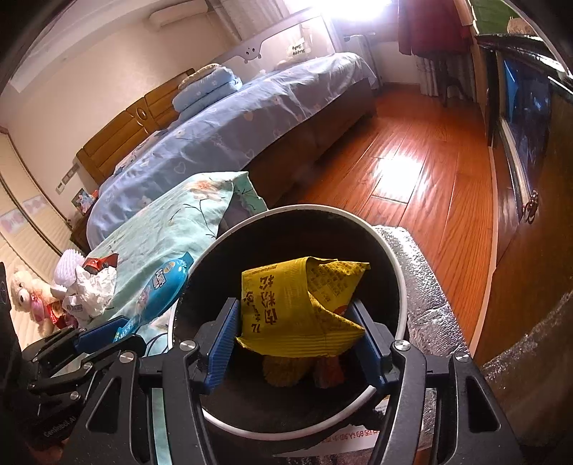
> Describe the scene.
A black gripper holds a crumpled yellow packet over a round dark bin with a pale rim. Beside the bin is a surface covered with a pale green patterned cloth, with a few items on it. Behind are a bed with a bluish patterned cover and a shiny reddish-brown wooden floor.
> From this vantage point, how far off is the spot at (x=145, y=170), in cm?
53.2 cm
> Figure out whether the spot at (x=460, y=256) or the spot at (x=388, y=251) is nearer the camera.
the spot at (x=388, y=251)
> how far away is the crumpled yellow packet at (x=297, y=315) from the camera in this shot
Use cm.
8.9 cm
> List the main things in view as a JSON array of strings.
["black gripper", "yellow packet", "round dark bin", "bed", "folded light blue fabric", "green patterned cloth", "blue packet", "plush toy", "wooden floor"]
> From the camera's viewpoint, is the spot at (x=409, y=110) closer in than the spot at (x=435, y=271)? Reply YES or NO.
NO
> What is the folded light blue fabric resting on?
On the bed
